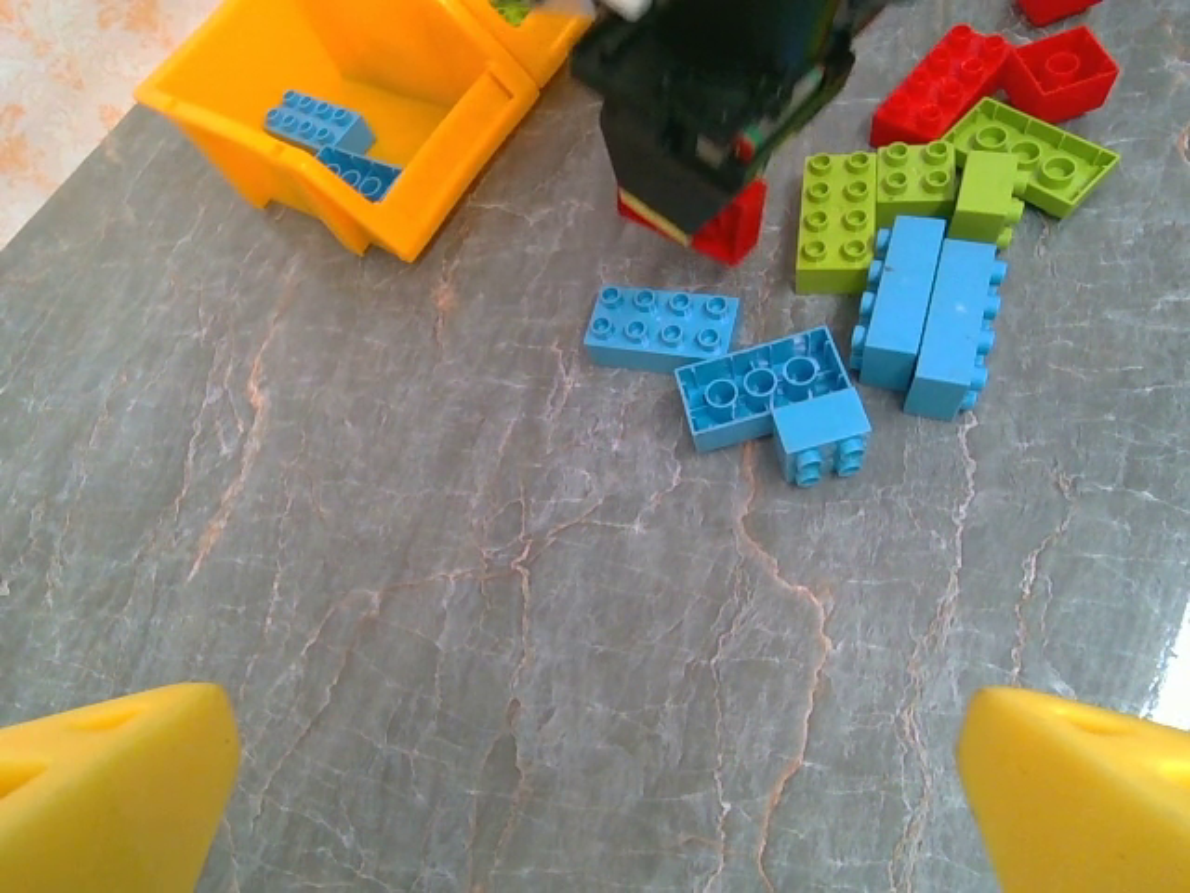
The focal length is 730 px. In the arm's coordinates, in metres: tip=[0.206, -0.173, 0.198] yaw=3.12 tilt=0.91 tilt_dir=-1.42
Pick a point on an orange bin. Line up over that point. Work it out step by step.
Orange bin: pixel (439, 75)
Spot straight below the gripper: (716, 767)
Gap right in the picture ≈ -0.125 m
Gap up in the picture ≈ 0.359 m
Picture right, in the arm's axes = (cos(yaw), sin(yaw)) = (cos(3.12), sin(3.12)) = (-1.000, 0.022)
Picture up, in the arm's axes = (-sin(yaw), cos(yaw)) = (-0.022, -1.000)
Move = gap right × picture right + gap up × picture up = -0.125 × (-1.000, 0.022) + 0.359 × (-0.022, -1.000) = (0.117, -0.362) m
New position = tip + move = (0.206, -0.173) + (0.117, -0.362) = (0.323, -0.535) m
Length of the move = √(0.117² + (-0.362)²) = 0.380 m
Lined up before moving (within 0.02 m)? 0.380 ≥ 0.02, so no
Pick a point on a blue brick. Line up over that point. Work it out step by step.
Blue brick: pixel (646, 330)
Spot straight below the gripper: (716, 767)
Gap right in the picture ≈ -0.015 m
Gap up in the picture ≈ 0.174 m
Picture right, in the arm's axes = (cos(yaw), sin(yaw)) = (cos(3.12), sin(3.12)) = (-1.000, 0.022)
Picture up, in the arm's axes = (-sin(yaw), cos(yaw)) = (-0.022, -1.000)
Move = gap right × picture right + gap up × picture up = -0.015 × (-1.000, 0.022) + 0.174 × (-0.022, -1.000) = (0.011, -0.174) m
New position = tip + move = (0.206, -0.173) + (0.011, -0.174) = (0.217, -0.347) m
Length of the move = √(0.011² + (-0.174)²) = 0.174 m
Lined up before moving (within 0.02 m)? 0.174 ≥ 0.02, so no
